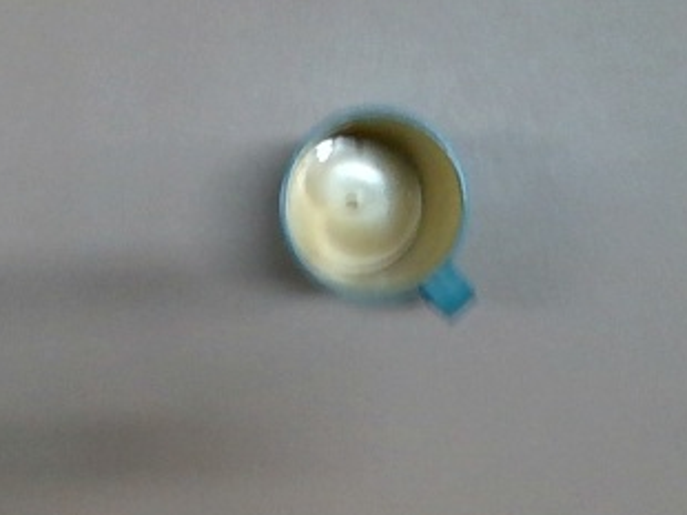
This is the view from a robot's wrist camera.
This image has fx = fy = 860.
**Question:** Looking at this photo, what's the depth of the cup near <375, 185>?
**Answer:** 46.1 centimeters

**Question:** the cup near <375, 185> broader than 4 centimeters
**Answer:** Yes

